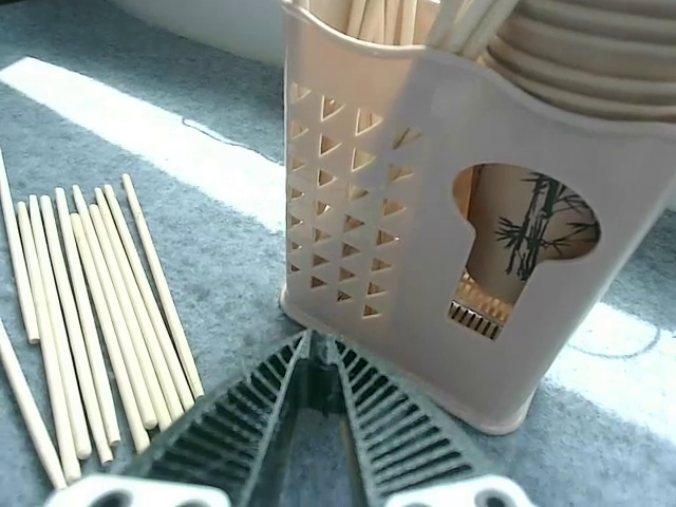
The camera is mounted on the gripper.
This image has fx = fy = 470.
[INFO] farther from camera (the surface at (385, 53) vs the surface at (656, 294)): The surface at (656, 294)
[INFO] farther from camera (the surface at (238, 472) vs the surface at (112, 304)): The surface at (112, 304)
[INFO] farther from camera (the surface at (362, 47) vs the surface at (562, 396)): The surface at (562, 396)
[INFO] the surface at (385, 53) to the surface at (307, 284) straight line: 0.126 m
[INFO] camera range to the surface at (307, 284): 0.242 m
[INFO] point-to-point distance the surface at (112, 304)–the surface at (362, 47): 0.185 m
